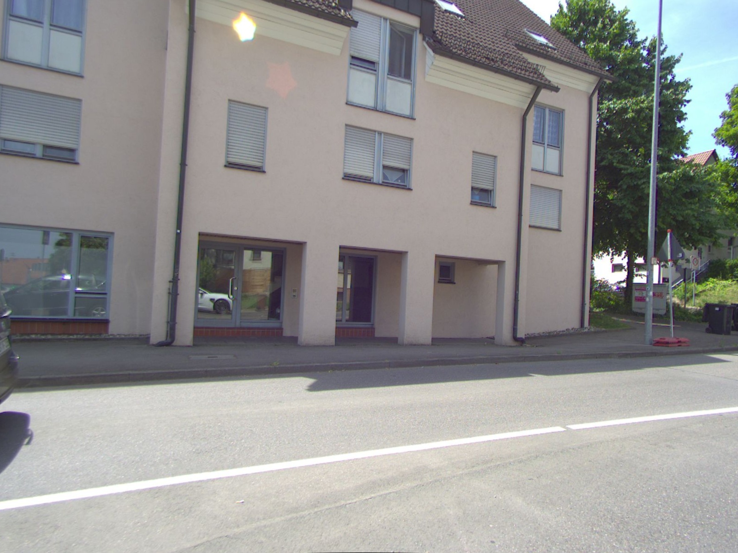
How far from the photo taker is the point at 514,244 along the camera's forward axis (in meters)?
12.6

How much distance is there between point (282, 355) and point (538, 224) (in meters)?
10.8

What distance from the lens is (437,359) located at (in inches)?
323

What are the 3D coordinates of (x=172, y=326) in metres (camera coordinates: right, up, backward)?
(-3.84, -0.94, -8.85)

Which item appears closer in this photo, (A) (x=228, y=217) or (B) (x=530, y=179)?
(A) (x=228, y=217)

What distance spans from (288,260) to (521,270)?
6.47m

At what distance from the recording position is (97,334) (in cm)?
937

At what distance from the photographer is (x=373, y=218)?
426 inches

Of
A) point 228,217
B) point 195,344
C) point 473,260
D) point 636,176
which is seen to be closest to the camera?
point 195,344

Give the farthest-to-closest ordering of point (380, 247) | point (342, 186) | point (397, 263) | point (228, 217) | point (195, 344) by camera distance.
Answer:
1. point (397, 263)
2. point (380, 247)
3. point (342, 186)
4. point (228, 217)
5. point (195, 344)

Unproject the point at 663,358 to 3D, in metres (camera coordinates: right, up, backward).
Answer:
(6.25, -1.67, -9.68)

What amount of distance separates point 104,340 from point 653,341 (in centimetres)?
1297

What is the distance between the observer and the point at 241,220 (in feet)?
31.2

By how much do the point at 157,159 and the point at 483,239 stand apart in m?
8.31

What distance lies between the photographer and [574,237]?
16.0 m

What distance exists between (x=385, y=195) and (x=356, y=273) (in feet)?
19.5

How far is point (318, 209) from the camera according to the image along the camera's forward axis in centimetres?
1025

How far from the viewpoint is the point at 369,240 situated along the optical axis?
10796 millimetres

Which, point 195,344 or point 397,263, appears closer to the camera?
point 195,344

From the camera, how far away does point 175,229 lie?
8860 mm

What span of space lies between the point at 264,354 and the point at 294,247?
445 centimetres

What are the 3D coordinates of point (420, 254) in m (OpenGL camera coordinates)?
(1.30, 0.53, -11.38)

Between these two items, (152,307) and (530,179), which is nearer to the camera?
(152,307)
